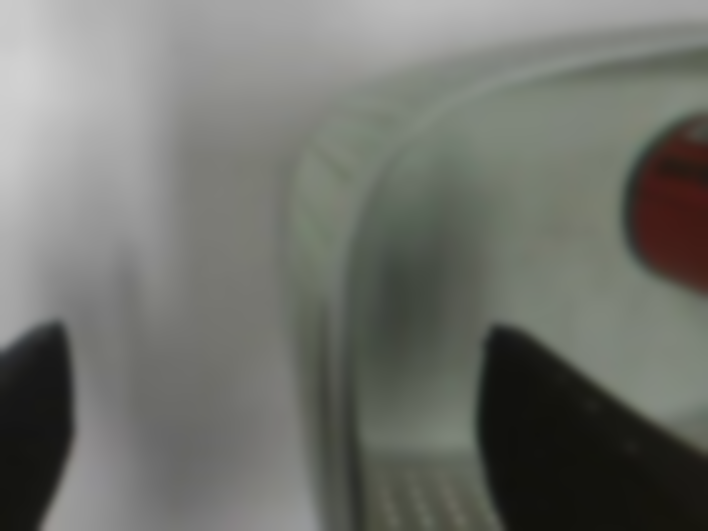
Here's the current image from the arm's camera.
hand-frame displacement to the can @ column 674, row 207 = right by 0.11 m / up by 0.00 m / forward by 0.07 m
